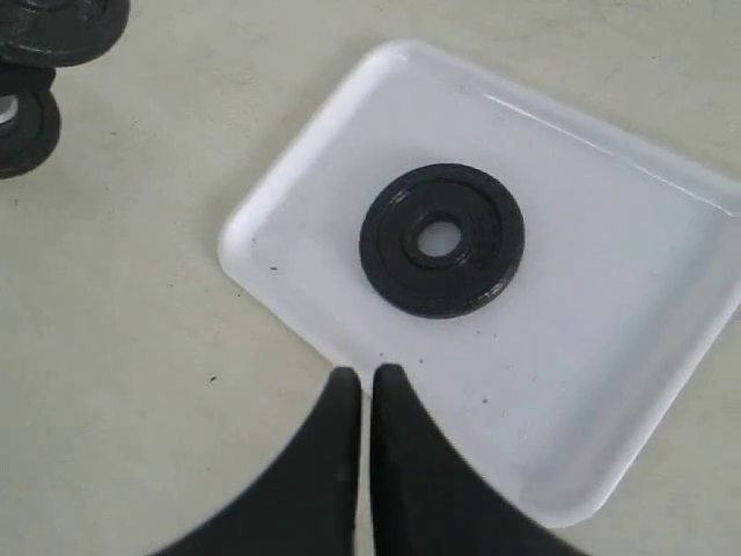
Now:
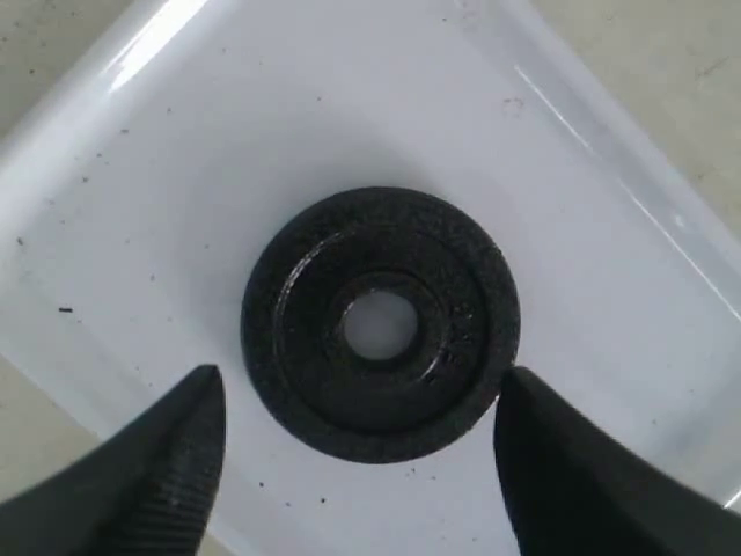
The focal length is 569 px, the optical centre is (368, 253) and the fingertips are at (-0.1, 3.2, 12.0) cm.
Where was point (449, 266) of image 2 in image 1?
[473, 197]
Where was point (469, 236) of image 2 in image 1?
[480, 178]
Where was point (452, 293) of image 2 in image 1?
[477, 211]
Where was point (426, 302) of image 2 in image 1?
[461, 218]
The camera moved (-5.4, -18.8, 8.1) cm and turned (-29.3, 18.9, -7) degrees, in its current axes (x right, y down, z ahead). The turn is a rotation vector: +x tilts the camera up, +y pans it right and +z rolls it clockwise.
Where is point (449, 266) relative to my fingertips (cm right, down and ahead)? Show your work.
In image 1: (473, 197)
Lens distortion: small
Corrected for the turn = (473, 197) rotated by (29.3, -18.9, 7) degrees = (310, -139)
Disparity in y = -139 - 266 = -405 px
Pixels from centre = -139 - 253 = -392 px
Depth = (focal length * move down - pixels from centre * move ahead) / disparity = (569 * (-18.8) - (-392) * 8.1) / (-405) = (-10697.2 - (-3175.2)) / (-405) = -7522 / (-405) = 18.6 cm
Right of the camera = (x - centre x) * depth / focal length = (449 - 368) * 18.6 / 569 = 2.6 cm
Down from the camera = (y - centre y) * depth / focal length = (266 - 253) * 18.6 / 569 = 0.4 cm
From the fingertips = (right, down, depth) - fingertips = (2.6, 0.4, 18.6) - (-0.1, 3.2, 12.0) = (2.7, -2.8, 6.6) cm
Between the fingers? no
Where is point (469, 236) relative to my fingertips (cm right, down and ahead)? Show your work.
In image 1: (480, 178)
Lens distortion: small
Corrected for the turn = (480, 178) rotated by (29.3, -18.9, 7) degrees = (321, -164)
Disparity in y = -164 - 236 = -400 px
Pixels from centre = -164 - 253 = -417 px
Depth = (focal length * move down - pixels from centre * move ahead) / disparity = (569 * (-18.8) - (-417) * 8.1) / (-400) = (-10697.2 - (-3377.7)) / (-400) = -7319.5 / (-400) = 18.3 cm
Right of the camera = (x - centre x) * depth / focal length = (469 - 368) * 18.3 / 569 = 3.2 cm
Down from the camera = (y - centre y) * depth / focal length = (236 - 253) * 18.3 / 569 = -0.5 cm
From the fingertips = (right, down, depth) - fingertips = (3.2, -0.5, 18.3) - (-0.1, 3.2, 12.0) = (3.3, -3.7, 6.3) cm
Between the fingers? no
